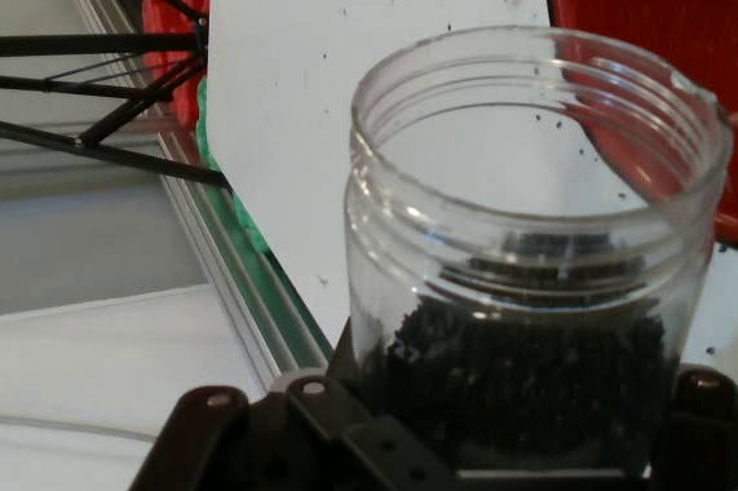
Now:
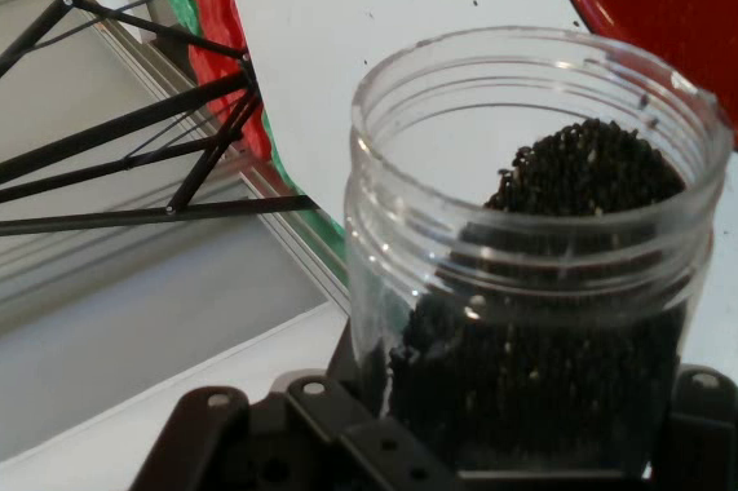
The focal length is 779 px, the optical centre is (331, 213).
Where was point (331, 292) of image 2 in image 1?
[214, 275]
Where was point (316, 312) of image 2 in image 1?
[193, 290]
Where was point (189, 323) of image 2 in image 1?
[59, 264]
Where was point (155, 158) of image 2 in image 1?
[76, 90]
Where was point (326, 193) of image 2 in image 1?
[247, 178]
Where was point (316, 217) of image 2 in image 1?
[219, 197]
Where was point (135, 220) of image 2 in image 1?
[44, 142]
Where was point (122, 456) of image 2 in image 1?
out of view
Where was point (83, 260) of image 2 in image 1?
out of view
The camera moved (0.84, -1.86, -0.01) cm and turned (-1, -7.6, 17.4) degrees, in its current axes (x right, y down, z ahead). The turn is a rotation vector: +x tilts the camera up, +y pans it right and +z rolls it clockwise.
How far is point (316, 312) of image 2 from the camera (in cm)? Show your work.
In image 1: (193, 290)
Lens distortion: small
Corrected for the turn = (193, 290) rotated by (1, 7.6, -17.4) degrees = (323, 297)
Parallax in y = 297 − 312 = -15 px
Pixels from centre = 297 − 213 = 84 px
Depth = (focal length × move down − pixels from centre × move ahead) ÷ parallax = (779 × (-1.86) − 84 × (-0.01)) ÷ (-15) = (-1448.94 − (-0.84)) ÷ (-15) = -1448.1 ÷ (-15) = 96.5 cm
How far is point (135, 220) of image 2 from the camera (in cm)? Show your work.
In image 1: (44, 142)
Lens distortion: small
Corrected for the turn = (44, 142) rotated by (1, 7.6, -17.4) degrees = (145, 202)
Parallax in y = 202 − 220 = -18 px
Pixels from centre = 202 − 213 = -11 px
Depth = (focal length × move down − pixels from centre × move ahead) ÷ parallax = (779 × (-1.86) − (-11) × (-0.01)) ÷ (-18) = (-1448.94 − 0.11) ÷ (-18) = -1449.05 ÷ (-18) = 80.5 cm
